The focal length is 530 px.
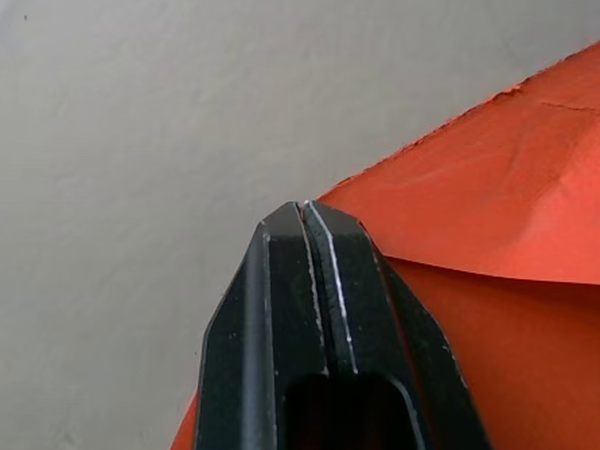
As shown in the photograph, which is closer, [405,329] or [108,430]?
[405,329]

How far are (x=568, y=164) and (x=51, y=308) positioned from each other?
99mm

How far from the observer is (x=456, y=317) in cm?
8.9

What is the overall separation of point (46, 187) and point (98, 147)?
0.014 metres

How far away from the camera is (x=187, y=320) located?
0.099 metres

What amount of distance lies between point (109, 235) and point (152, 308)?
0.018 metres

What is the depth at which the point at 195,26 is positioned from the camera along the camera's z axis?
119 millimetres

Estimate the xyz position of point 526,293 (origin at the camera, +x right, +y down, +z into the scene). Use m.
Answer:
(0.036, 0.011, 0.088)

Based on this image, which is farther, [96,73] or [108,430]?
[96,73]

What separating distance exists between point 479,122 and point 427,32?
0.076 feet

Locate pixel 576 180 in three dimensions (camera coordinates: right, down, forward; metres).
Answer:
(0.046, -0.007, 0.090)

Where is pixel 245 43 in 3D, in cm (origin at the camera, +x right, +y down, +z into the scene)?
(-1.2, -4.1, 11.7)

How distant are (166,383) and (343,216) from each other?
0.044 metres

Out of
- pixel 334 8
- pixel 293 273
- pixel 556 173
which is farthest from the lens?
pixel 334 8

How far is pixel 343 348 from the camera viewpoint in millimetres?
63

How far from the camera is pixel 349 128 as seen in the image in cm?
10.8

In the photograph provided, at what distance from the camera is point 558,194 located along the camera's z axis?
0.091 m

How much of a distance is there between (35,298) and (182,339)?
3.3cm

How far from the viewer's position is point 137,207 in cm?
10.8

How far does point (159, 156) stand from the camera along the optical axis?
0.111 m

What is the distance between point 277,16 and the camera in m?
0.117

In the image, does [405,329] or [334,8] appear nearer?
[405,329]

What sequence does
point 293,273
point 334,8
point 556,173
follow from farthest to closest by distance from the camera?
1. point 334,8
2. point 556,173
3. point 293,273
